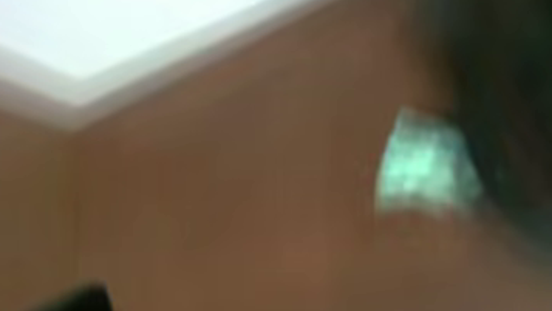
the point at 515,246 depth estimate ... 0.430 m.
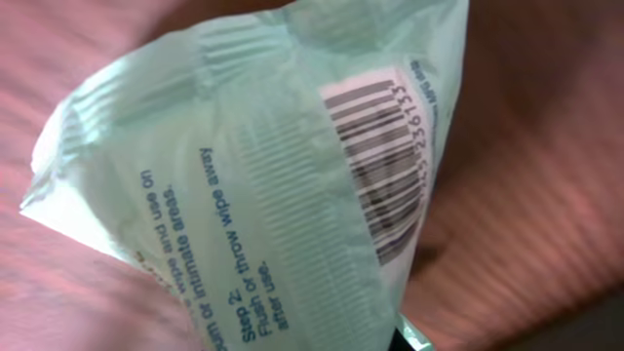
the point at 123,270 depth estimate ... 0.103 m.
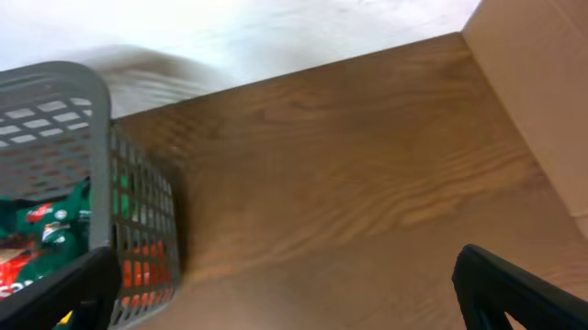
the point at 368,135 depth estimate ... 0.560 m.
